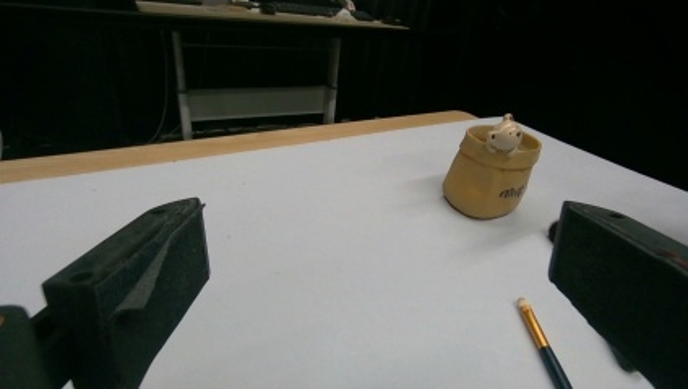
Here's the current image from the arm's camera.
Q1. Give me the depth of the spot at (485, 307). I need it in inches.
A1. Estimated at 10.4 inches.

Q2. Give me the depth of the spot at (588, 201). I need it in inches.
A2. Estimated at 16.7 inches.

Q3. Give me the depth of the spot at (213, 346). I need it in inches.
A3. Estimated at 8.3 inches.

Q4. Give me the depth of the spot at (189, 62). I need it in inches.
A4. Estimated at 61.4 inches.

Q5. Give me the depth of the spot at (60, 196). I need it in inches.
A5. Estimated at 12.4 inches.

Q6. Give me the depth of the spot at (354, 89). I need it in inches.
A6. Estimated at 84.4 inches.

